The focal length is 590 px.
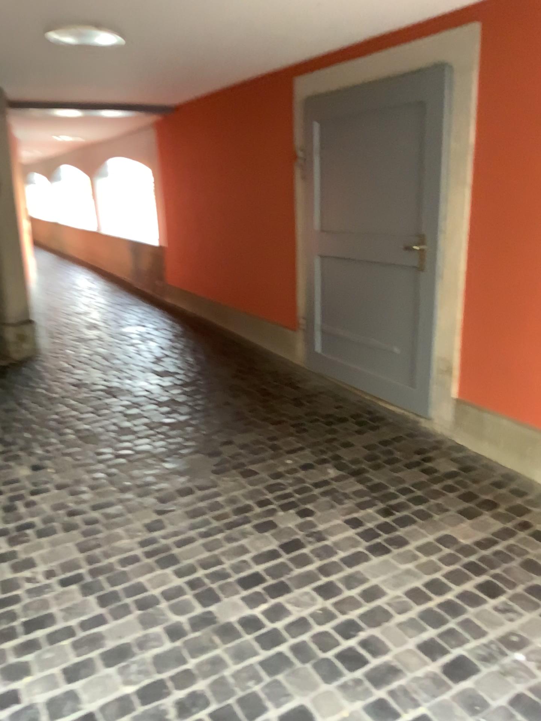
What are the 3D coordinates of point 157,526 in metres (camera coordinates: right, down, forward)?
(-0.48, 0.71, 2.50)

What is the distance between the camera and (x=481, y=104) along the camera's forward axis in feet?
9.09

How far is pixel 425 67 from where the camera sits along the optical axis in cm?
300

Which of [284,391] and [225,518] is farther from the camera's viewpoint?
[284,391]

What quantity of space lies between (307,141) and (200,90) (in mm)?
1494

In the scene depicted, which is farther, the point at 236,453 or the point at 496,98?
the point at 236,453

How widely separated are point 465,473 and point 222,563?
1.33 meters

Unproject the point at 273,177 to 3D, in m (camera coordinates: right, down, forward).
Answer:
(0.01, -1.37, 4.48)

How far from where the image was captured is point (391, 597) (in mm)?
2074

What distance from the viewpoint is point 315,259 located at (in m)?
4.14

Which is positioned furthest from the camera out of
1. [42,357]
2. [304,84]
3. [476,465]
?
[42,357]

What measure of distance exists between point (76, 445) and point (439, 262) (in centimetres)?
220

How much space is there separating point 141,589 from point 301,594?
22.6 inches

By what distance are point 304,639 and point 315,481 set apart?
40.3 inches

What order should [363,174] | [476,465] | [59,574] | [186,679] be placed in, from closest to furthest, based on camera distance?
[186,679]
[59,574]
[476,465]
[363,174]

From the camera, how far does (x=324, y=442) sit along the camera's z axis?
328 centimetres

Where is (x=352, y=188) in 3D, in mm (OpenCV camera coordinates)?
(496, -1045, 3660)

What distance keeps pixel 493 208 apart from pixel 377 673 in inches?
81.9

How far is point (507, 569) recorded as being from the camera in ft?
7.30

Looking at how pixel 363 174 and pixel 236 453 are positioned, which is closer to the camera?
pixel 236 453

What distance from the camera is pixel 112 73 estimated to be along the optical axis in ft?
13.2

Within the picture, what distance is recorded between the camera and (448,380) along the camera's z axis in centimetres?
323

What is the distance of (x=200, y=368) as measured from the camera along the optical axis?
4469 millimetres
